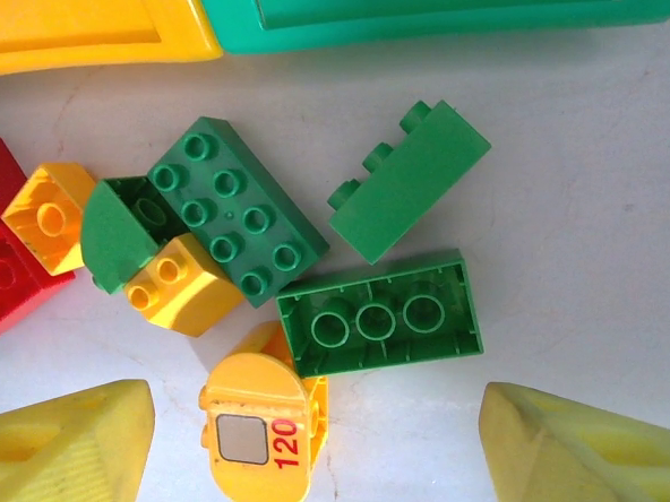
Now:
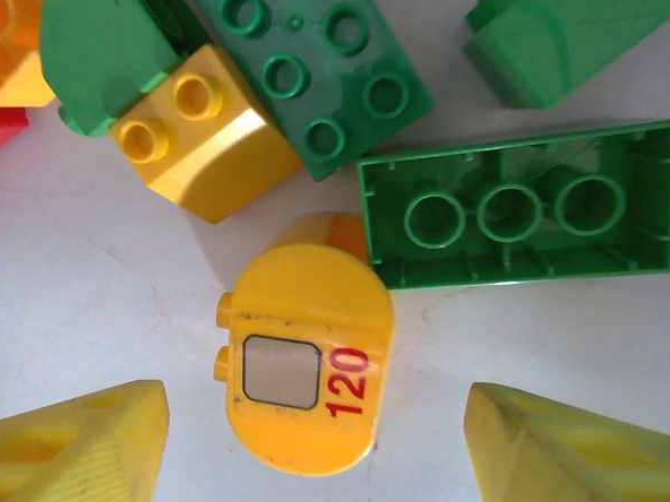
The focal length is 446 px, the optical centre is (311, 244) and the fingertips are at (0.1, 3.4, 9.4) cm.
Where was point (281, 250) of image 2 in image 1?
[232, 357]
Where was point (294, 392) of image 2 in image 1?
[253, 453]
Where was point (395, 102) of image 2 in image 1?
[291, 260]
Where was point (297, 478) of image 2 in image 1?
out of view
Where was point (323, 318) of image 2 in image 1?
[263, 400]
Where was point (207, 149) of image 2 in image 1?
[182, 297]
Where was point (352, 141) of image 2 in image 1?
[271, 284]
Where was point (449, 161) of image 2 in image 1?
[332, 292]
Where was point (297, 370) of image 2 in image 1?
[252, 437]
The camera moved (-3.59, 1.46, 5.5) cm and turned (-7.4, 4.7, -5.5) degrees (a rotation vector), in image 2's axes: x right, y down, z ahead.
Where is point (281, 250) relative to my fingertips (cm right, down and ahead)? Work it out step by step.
Match in image 1: (232, 357)
Lens distortion: small
Without the rotation = (232, 357) rotated by (7.4, -4.7, 5.5) degrees = (188, 289)
Shift in x = 188 - 281 = -93 px
Pixels from centre = 188 - 311 = -123 px
Depth = (focal length * move right - pixels from centre * move ahead) / shift = (446 * (-3.59) - (-123) * 5.5) / (-93) = (-1601.14 - (-676.5)) / (-93) = -924.64 / (-93) = 9.9 cm
Right of the camera = (x - centre x) * depth / focal length = (281 - 311) * 9.9 / 446 = -0.7 cm
Down from the camera = (y - centre y) * depth / focal length = (250 - 244) * 9.9 / 446 = 0.1 cm
Offset = (right, down, depth) - fingertips = (-0.7, 0.1, 9.9) - (0.1, 3.4, 9.4) = (-0.8, -3.3, 0.5) cm
Is that point where the fingertips would close? no
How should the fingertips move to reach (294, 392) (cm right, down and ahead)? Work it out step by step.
Match in image 1: (253, 453)
Lens distortion: small
Without the rotation = (253, 453) rotated by (7.4, -4.7, 5.5) degrees = (203, 381)
Shift in x = 203 - 294 = -91 px
Pixels from centre = 203 - 311 = -108 px
Depth = (focal length * move right - pixels from centre * move ahead) / shift = (446 * (-3.59) - (-108) * 5.5) / (-91) = (-1601.14 - (-594)) / (-91) = -1007.14 / (-91) = 11.1 cm
Right of the camera = (x - centre x) * depth / focal length = (294 - 311) * 11.1 / 446 = -0.4 cm
Down from the camera = (y - centre y) * depth / focal length = (392 - 244) * 11.1 / 446 = 3.7 cm
Offset = (right, down, depth) - fingertips = (-0.4, 3.7, 11.1) - (0.1, 3.4, 9.4) = (-0.5, 0.3, 1.7) cm
Is that point where the fingertips would close? maybe
